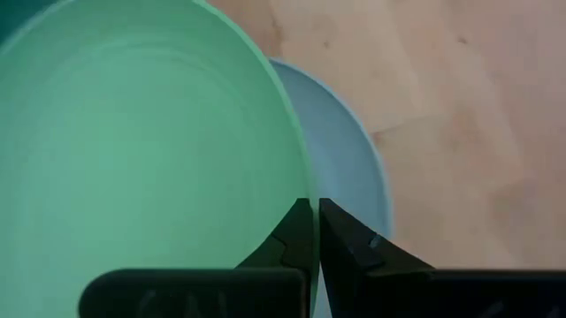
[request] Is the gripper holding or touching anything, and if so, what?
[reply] It appears to be holding the green plate by its rim.
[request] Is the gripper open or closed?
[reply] It is closed, with its fingertips pinched together around a thin edge.
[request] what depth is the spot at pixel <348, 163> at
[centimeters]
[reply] 19.6
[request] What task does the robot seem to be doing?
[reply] It seems to be moving a plate, perhaps stacking it on or lifting it off another one.
